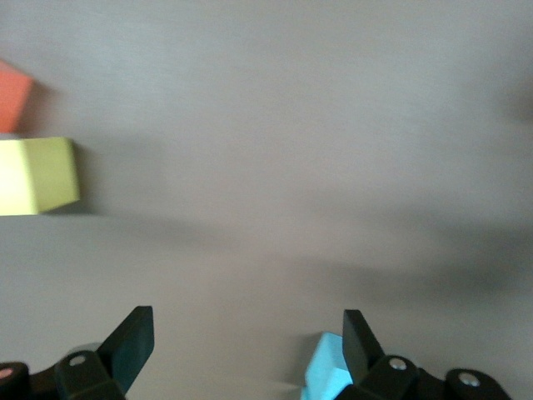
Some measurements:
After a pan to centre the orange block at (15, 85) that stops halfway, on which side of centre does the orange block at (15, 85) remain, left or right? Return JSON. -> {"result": "left"}
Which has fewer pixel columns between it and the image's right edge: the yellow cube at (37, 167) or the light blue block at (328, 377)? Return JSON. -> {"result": "the light blue block"}
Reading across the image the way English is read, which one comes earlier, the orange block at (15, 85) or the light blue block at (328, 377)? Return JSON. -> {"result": "the orange block"}
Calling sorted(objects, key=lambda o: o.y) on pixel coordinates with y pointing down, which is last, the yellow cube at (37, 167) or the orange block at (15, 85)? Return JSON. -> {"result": "the yellow cube"}
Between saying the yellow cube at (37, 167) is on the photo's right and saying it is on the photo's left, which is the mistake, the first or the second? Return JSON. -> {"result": "the first"}
